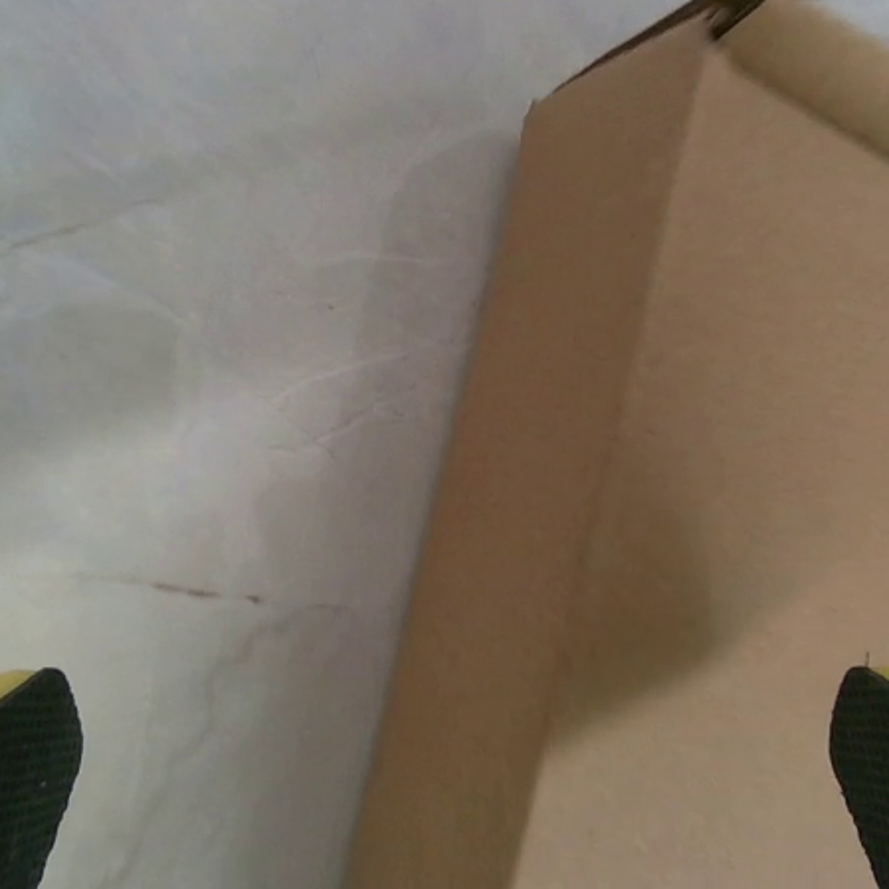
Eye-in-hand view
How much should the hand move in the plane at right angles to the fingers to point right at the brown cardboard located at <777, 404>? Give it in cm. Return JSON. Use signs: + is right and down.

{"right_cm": 4.3, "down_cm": -2.9}

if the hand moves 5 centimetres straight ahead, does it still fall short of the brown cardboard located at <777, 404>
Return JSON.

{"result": false}

